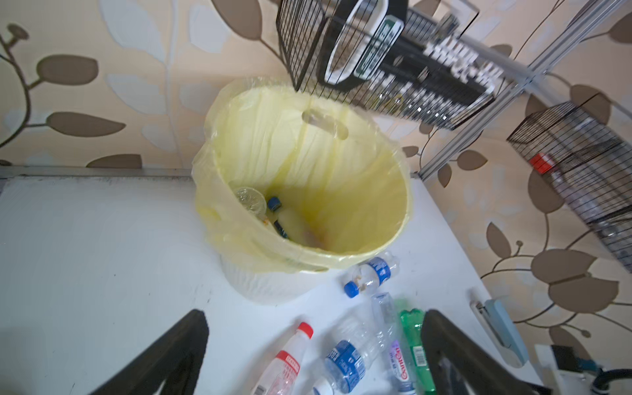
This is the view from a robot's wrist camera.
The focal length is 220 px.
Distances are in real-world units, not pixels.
spatial distance the spot at pixel (298, 195) to the spot at pixel (352, 23) = 33.1cm
range to the spot at pixel (298, 195) = 51.5cm
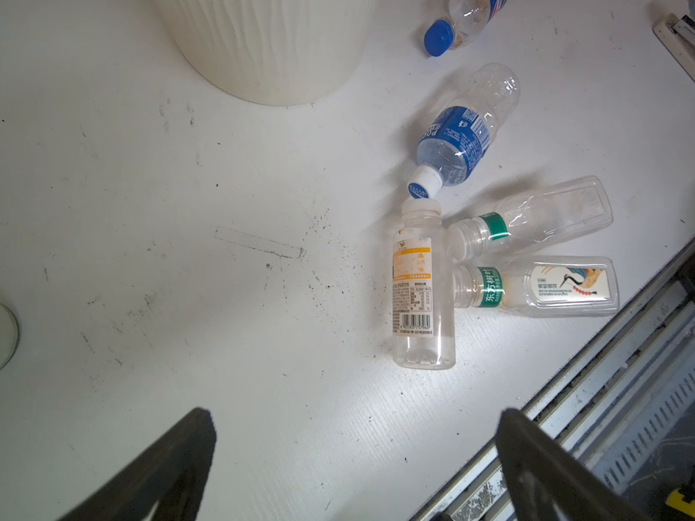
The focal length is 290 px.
spatial distance the spot at pixel (439, 418) to the spot at pixel (261, 484) = 17.9cm
range to the spot at pixel (151, 76) = 30.6cm
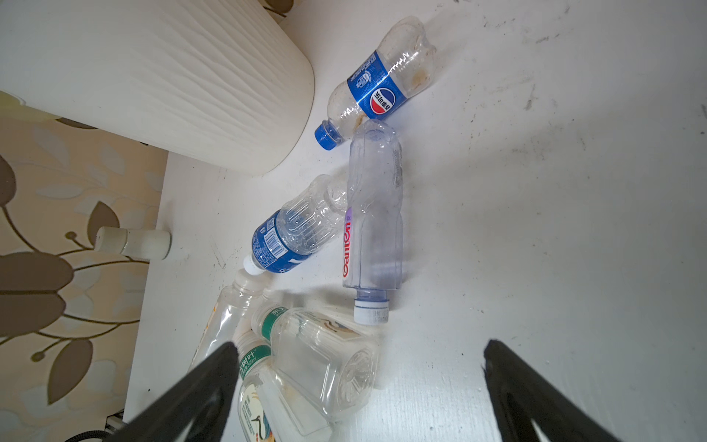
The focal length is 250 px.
spatial distance the spot at pixel (442, 140) to the spot at pixel (516, 147) = 6.7cm
range to the spot at pixel (632, 318) = 15.7cm
